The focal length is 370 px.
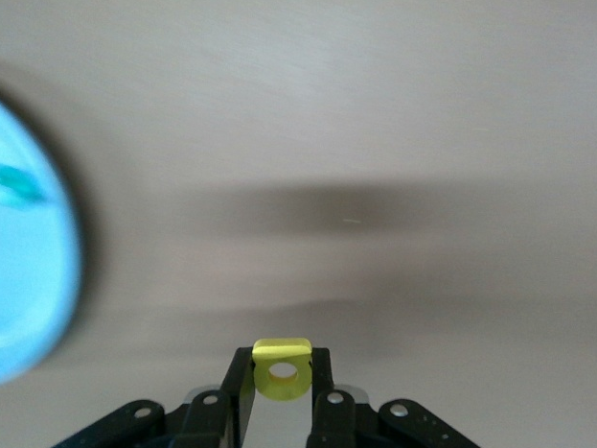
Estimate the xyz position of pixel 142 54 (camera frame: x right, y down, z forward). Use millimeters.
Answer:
(-84, -91, 201)

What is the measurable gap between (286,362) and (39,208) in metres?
0.170

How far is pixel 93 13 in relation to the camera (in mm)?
198

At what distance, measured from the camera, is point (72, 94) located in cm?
20.7

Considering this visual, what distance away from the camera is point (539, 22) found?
18.7cm

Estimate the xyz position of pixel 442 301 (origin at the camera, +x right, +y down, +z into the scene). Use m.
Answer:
(0.088, 0.048, 0.225)

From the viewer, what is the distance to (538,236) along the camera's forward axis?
213 millimetres

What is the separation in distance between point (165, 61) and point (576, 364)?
306 mm

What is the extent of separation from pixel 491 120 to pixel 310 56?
0.103 m

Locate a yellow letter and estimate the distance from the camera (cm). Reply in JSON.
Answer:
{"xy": [282, 369], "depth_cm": 16.1}

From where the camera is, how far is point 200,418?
0.105 m

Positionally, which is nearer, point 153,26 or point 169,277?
point 153,26

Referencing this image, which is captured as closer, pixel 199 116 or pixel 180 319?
pixel 199 116

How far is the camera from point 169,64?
7.94 inches

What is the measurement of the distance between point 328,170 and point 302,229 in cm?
3.8

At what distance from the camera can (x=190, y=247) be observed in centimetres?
22.4

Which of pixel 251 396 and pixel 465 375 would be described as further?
pixel 465 375

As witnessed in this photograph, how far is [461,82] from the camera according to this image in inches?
7.69
